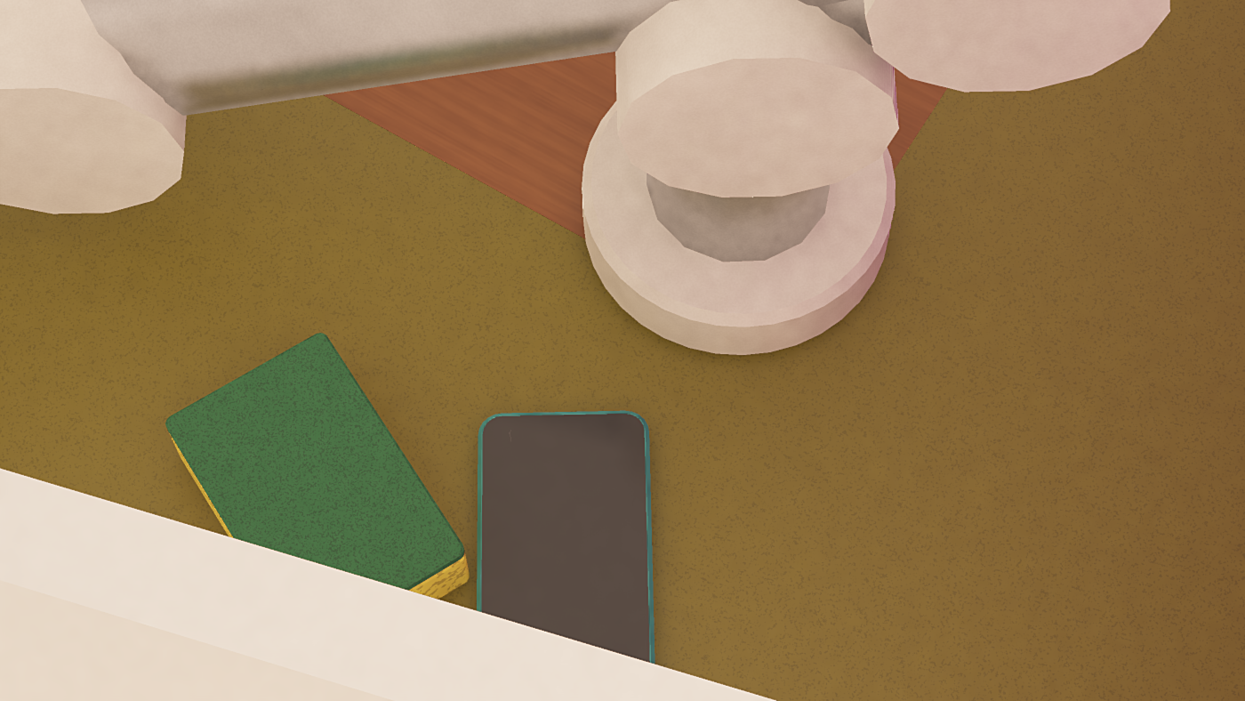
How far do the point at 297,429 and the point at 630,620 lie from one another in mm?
152

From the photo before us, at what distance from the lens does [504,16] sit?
84.2cm

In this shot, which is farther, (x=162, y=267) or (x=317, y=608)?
(x=162, y=267)

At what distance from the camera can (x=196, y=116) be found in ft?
3.432

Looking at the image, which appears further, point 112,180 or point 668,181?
point 112,180

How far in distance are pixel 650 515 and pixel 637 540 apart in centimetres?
1.2

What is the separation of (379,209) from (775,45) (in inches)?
10.80

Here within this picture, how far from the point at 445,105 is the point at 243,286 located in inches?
4.76

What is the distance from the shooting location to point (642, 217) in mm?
983

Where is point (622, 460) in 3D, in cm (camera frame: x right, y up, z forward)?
(0.0, -4.4, 96.7)

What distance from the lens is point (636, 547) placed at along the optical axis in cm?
95.2

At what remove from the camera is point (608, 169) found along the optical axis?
0.993 meters

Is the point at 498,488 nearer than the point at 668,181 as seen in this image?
No

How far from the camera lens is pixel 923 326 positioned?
39.37 inches

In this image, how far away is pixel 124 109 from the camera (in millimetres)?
894

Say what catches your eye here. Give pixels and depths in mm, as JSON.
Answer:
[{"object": "sponge", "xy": [317, 473], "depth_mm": 938}]

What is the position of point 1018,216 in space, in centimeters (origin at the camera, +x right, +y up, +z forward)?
(16.9, 5.7, 102.1)

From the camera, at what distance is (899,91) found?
1.048 metres
